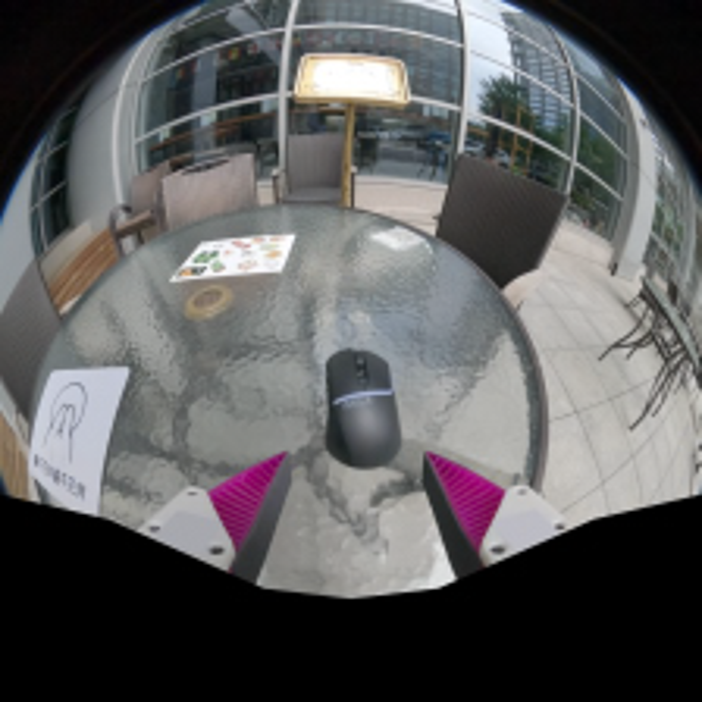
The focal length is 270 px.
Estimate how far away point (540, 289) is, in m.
1.982
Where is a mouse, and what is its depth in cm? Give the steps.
Position in the image: (365, 421)
Opposite edges: (330, 407), (396, 407)
Size in pixels = 396 - 330 = 66 px
Real size ≈ 5.3 cm
Depth = focal length × real size / size in pixels = 270 × 5.3 / 66 = 21.7 cm
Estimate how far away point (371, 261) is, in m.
0.441
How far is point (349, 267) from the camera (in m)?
0.424
